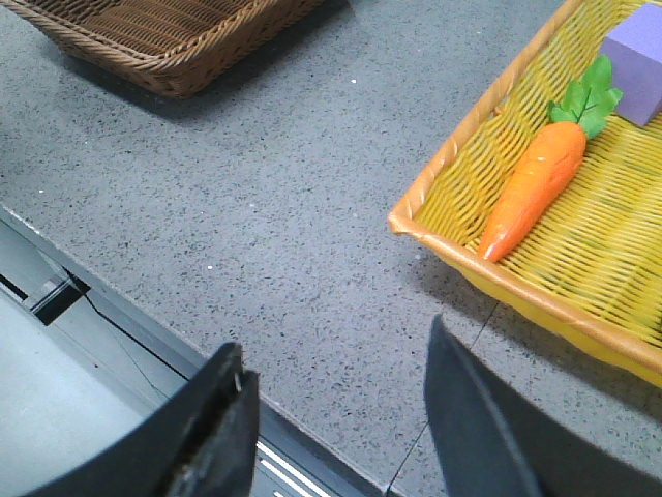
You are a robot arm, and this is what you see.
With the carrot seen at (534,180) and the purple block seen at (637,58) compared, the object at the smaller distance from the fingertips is the carrot.
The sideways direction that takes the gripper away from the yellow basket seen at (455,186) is left.
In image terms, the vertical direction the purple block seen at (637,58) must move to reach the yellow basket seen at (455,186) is down.
